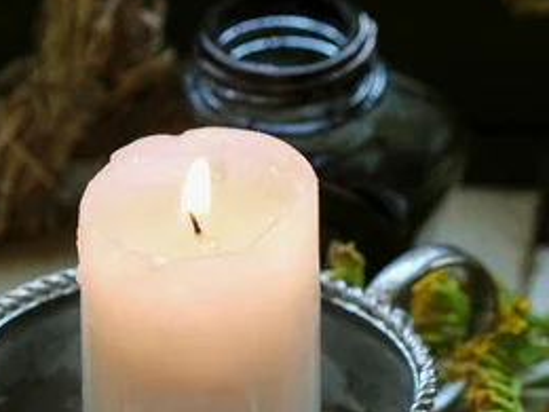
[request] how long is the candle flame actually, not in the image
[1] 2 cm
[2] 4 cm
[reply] 1
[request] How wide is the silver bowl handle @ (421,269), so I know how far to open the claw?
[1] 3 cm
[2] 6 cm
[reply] 1
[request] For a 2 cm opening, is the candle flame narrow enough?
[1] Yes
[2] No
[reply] 1
